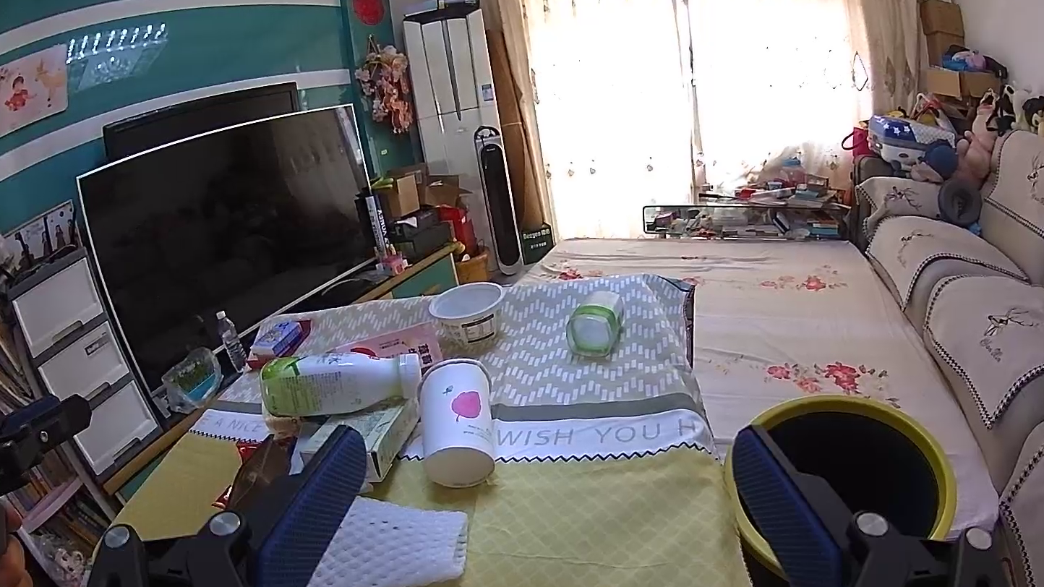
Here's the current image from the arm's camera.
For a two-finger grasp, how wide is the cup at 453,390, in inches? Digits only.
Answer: 2.1
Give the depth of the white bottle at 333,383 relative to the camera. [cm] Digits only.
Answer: 35.6
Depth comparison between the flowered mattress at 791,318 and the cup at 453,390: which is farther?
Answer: flowered mattress
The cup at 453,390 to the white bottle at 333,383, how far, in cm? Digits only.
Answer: 11.4
